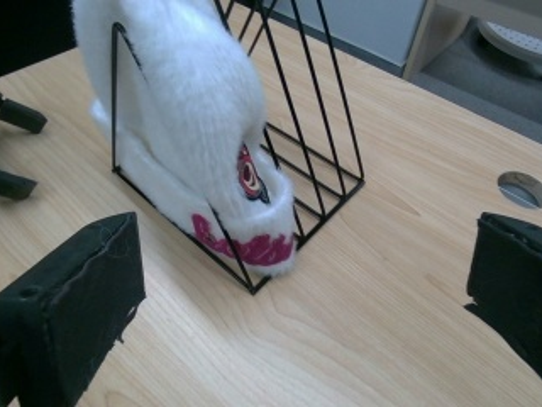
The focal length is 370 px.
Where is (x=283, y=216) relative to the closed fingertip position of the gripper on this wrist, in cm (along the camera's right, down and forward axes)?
(-0.1, 0.2, 14.1)

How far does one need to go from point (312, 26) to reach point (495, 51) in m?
0.86

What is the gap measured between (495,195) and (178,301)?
313 millimetres

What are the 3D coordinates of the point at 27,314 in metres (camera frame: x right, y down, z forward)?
(-0.037, 0.017, 0.056)

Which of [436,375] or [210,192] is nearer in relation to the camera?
[210,192]

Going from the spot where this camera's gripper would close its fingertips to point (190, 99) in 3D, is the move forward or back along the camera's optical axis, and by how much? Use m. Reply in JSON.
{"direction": "forward", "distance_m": 0.060}

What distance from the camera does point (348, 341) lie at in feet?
0.88

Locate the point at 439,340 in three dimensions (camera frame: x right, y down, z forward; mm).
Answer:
(125, 101, 271)

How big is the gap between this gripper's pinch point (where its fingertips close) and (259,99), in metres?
0.12

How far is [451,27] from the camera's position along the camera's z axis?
1566 millimetres

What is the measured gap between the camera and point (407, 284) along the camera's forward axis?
29.8cm

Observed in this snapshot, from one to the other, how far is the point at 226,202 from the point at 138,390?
0.14 metres

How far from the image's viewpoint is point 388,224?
1.097ft

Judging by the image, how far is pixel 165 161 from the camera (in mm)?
274

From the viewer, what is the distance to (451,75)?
1.54 m

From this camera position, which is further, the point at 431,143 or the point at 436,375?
the point at 431,143

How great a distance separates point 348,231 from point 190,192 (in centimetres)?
14.6

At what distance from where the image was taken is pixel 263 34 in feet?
1.76

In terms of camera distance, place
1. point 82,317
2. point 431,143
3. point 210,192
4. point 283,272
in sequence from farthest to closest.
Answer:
1. point 431,143
2. point 283,272
3. point 210,192
4. point 82,317

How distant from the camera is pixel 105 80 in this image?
0.24 m

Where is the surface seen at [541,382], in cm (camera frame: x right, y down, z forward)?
(18.9, 12.5, 25.5)

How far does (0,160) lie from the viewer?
14.58 inches

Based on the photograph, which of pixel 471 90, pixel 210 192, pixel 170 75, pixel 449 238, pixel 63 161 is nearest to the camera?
pixel 170 75

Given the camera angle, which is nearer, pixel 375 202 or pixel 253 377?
pixel 253 377

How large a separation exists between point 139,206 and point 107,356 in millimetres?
133

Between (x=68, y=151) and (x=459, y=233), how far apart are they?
1.286 feet

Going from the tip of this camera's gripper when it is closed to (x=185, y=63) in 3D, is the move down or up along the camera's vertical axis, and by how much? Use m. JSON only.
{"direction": "up", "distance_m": 0.070}
